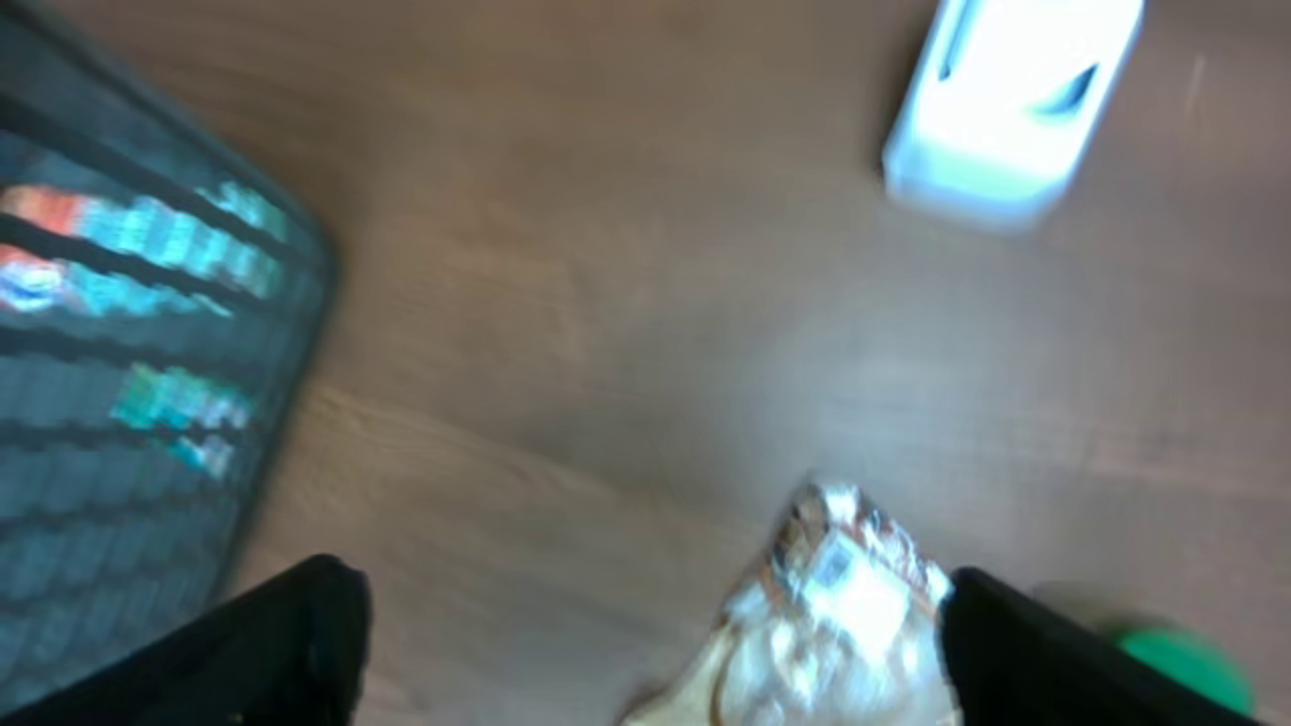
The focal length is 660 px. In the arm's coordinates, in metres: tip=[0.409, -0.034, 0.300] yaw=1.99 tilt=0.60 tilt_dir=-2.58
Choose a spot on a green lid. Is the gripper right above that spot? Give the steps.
Green lid: at (1185, 658)
Spot straight below the gripper: (694, 489)
Offset right in the picture ≈ 0.215 m
Offset up in the picture ≈ -0.066 m
Picture right, in the arm's axes = (cos(yaw), sin(yaw)) = (cos(1.99), sin(1.99)) = (-0.407, 0.913)
Picture up, in the arm's axes = (-sin(yaw), cos(yaw)) = (-0.913, -0.407)
Move = offset right · picture right + offset up · picture up = 0.215 · (-0.407, 0.913) + (-0.066) · (-0.913, -0.407) = (-0.027, 0.223) m
Target = tip + move = (0.409, -0.034) + (-0.027, 0.223) = (0.382, 0.189) m
Length of the move = √((-0.027)² + 0.223²) = 0.225 m
Lined up (within 0.02 m)? 0.225 ≥ 0.02, so no
